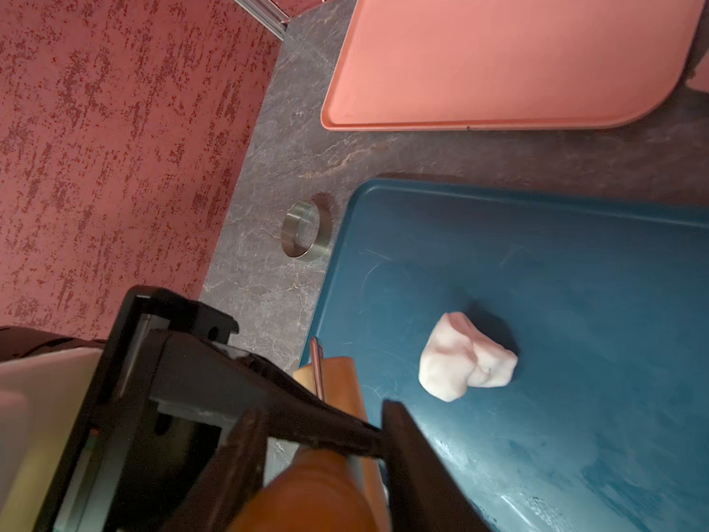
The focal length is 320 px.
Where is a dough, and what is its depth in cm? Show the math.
Position in the image: (464, 357)
Opposite edges: (437, 398), (486, 336)
Size in pixels = √((486 - 437)² + (398 - 336)²) = 79 px
Physical size ≈ 5.9 cm
Distance from the camera = focal length · physical size / size in pixels = 320 · 5.9 / 79 = 23.9 cm
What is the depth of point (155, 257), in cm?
68.4
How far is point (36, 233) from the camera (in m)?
0.553
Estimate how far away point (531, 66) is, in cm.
29.6
